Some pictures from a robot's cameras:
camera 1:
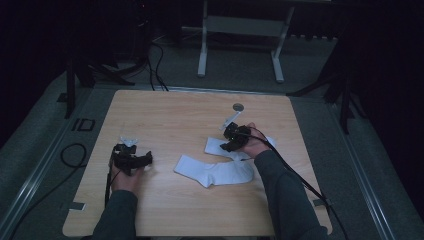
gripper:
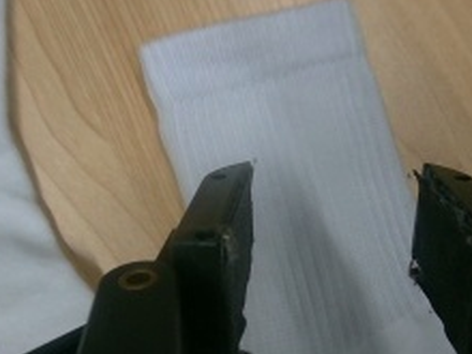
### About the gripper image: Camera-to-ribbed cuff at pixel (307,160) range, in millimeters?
149

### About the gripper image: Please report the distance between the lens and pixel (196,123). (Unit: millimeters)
151

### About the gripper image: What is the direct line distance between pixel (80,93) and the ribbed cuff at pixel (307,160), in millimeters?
75

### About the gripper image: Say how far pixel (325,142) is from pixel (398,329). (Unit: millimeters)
63

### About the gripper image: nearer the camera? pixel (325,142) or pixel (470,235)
pixel (470,235)

